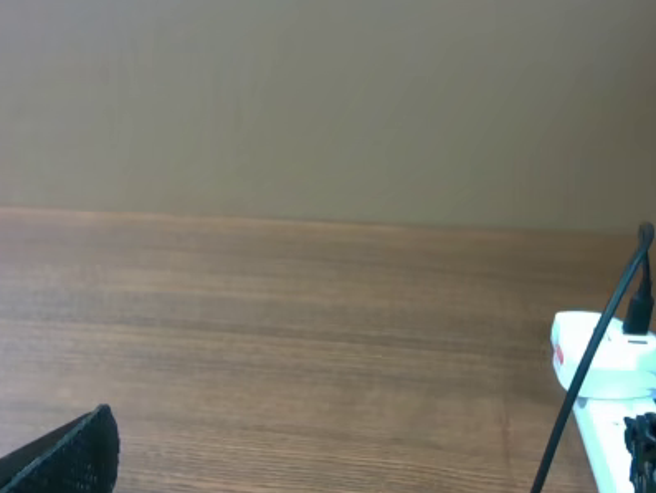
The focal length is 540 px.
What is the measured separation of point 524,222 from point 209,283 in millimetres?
363

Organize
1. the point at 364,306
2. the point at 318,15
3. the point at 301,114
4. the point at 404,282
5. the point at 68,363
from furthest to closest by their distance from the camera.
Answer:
1. the point at 301,114
2. the point at 318,15
3. the point at 404,282
4. the point at 364,306
5. the point at 68,363

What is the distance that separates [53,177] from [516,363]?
1.912 ft

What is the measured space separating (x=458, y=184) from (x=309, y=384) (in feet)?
1.062

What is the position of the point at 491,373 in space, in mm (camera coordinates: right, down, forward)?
(123, 95, 392)

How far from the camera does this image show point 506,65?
1.781 feet

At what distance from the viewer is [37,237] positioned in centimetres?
62.5

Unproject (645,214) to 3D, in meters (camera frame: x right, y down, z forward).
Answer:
(0.369, -0.037, 0.589)

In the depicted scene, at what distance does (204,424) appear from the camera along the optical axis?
0.357 metres

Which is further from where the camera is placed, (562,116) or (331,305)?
(562,116)

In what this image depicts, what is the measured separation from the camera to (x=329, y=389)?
1.258 feet

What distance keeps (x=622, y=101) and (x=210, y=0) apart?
1.457 feet

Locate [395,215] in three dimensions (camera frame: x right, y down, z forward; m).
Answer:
(0.082, -0.037, 0.637)

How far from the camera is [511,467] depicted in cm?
31.4

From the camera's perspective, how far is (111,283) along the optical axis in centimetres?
52.8

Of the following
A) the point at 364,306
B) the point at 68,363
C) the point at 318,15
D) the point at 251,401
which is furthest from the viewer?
the point at 318,15

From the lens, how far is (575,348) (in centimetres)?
36.6

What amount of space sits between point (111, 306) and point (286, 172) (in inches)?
9.71

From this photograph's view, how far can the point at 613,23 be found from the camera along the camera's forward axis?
509mm

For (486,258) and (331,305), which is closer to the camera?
(331,305)

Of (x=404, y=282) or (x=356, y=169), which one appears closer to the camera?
(x=404, y=282)

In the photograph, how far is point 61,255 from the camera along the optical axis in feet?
1.907

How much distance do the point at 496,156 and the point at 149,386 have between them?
42.1 cm
